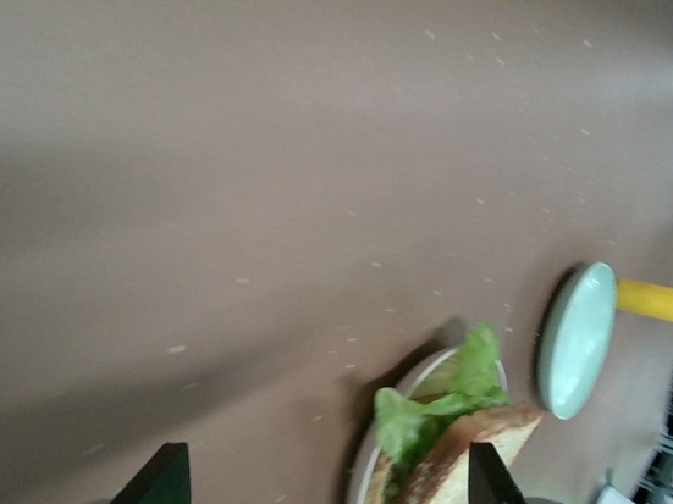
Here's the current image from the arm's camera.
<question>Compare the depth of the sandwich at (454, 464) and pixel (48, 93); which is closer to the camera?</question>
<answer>pixel (48, 93)</answer>
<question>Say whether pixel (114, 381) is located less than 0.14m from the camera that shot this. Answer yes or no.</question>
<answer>No</answer>
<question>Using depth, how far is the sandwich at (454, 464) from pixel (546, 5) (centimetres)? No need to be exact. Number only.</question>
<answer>38</answer>
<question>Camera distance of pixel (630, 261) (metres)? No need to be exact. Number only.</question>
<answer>0.75</answer>
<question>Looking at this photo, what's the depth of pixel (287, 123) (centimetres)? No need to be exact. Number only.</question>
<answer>24</answer>
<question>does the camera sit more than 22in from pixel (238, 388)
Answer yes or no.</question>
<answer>No</answer>
